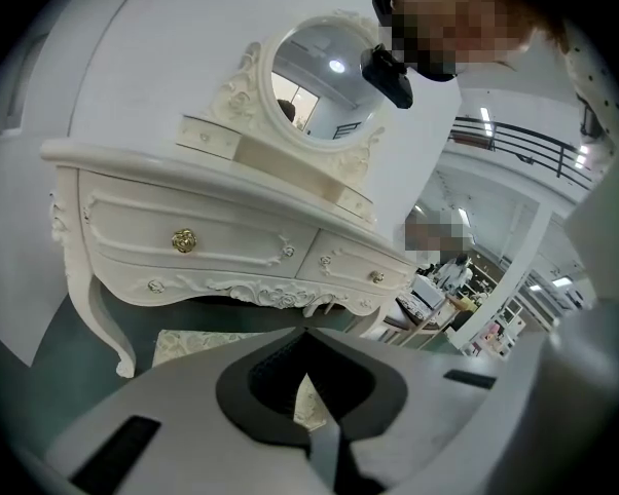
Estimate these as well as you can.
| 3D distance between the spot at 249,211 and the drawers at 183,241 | 0.095m |
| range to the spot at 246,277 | 0.263m |
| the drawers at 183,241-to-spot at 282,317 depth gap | 0.769m |
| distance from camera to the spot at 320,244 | 0.290m |
